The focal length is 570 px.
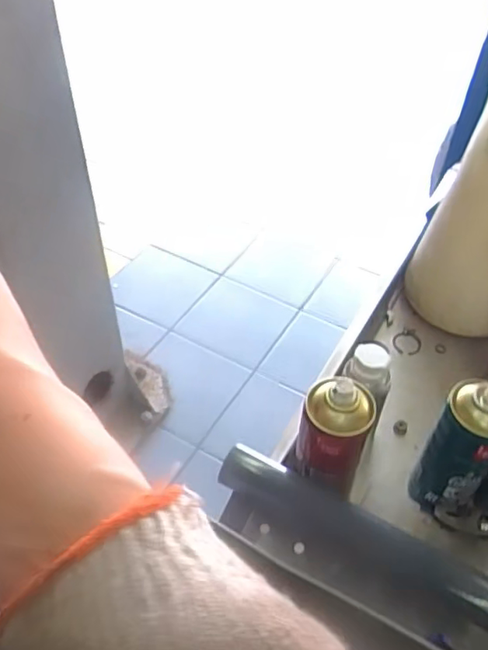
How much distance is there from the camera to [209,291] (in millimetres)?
1902

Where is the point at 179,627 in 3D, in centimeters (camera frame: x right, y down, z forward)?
(-1.6, 7.7, 14.4)

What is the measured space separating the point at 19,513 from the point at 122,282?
1757mm

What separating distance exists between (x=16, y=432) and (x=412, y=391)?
59.5 cm

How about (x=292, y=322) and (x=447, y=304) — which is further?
(x=292, y=322)

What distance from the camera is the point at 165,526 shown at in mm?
175

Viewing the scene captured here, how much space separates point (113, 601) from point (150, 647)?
1.9cm

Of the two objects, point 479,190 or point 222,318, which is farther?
point 222,318

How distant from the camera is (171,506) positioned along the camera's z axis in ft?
0.595

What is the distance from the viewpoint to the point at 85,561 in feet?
0.554

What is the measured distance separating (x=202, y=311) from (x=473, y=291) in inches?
48.29

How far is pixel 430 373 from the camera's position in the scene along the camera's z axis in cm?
73.2

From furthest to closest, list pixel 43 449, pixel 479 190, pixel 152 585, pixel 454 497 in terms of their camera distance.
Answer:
pixel 479 190
pixel 454 497
pixel 43 449
pixel 152 585

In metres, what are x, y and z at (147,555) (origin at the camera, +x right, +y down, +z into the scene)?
(-0.028, 0.067, 0.166)

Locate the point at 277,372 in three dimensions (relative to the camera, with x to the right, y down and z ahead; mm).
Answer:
(103, 144, 1723)

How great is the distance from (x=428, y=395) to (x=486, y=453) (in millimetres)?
217

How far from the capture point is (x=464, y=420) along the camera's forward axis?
0.496m

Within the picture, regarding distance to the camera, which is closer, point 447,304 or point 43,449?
point 43,449

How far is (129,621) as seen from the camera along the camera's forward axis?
0.151 meters

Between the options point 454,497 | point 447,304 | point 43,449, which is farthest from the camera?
point 447,304

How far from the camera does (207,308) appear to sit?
73.86 inches

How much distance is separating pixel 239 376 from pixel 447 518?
1182mm

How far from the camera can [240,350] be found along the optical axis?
177.7 centimetres
